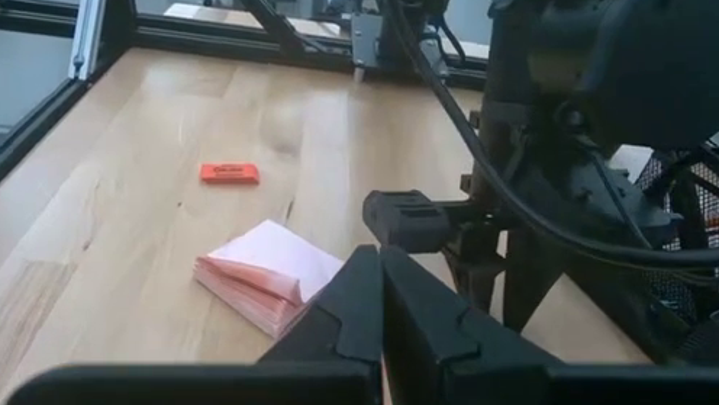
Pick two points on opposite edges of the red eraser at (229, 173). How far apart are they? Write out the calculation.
True span ~ 4.9 cm
Edge pixels: (200, 173), (258, 173)
Apparent span = 258 - 200 = 58 px
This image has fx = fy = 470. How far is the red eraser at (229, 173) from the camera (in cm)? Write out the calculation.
Distance from the camera = focal length * true span / apparent span = 470 * 4.9 / 58 = 39.7 cm
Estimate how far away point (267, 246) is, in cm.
34.1
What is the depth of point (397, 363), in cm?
8.5
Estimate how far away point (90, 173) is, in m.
0.391
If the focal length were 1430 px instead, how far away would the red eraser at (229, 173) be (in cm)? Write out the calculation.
Distance from the camera = focal length * true span / apparent span = 1430 * 4.9 / 58 = 120.8 cm
